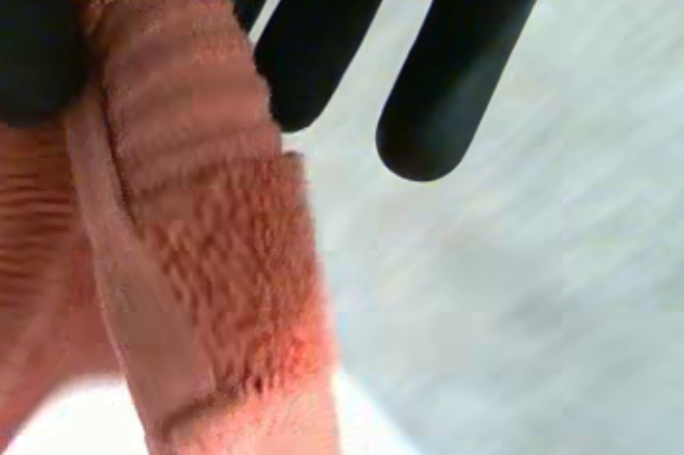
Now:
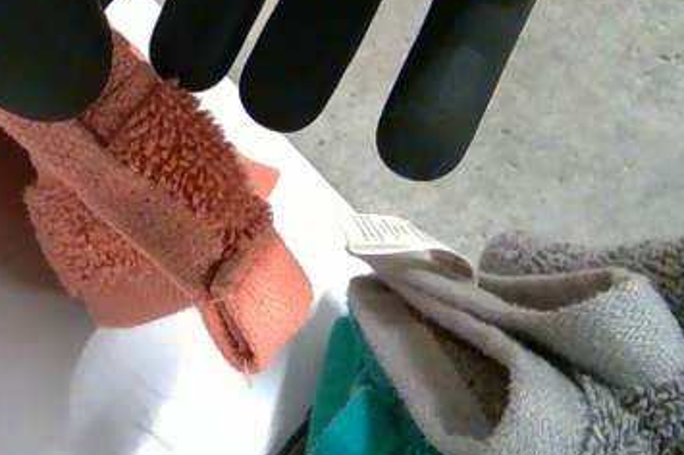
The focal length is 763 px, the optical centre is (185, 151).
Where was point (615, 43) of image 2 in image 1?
[598, 442]
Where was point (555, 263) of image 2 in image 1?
out of view
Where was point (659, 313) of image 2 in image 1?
out of view
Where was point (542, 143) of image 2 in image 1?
out of view
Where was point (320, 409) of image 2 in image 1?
out of view
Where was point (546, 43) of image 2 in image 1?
[530, 437]
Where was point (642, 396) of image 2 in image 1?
out of view
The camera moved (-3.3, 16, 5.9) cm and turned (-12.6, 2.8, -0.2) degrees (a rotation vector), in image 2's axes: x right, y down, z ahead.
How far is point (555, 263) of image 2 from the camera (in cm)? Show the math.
Same point in image 1: out of view, so can't triangulate
Depth by eye ≈ 24.2 cm
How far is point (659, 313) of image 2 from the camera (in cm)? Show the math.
Same point in image 1: out of view, so can't triangulate
Depth by eye ≈ 16.2 cm
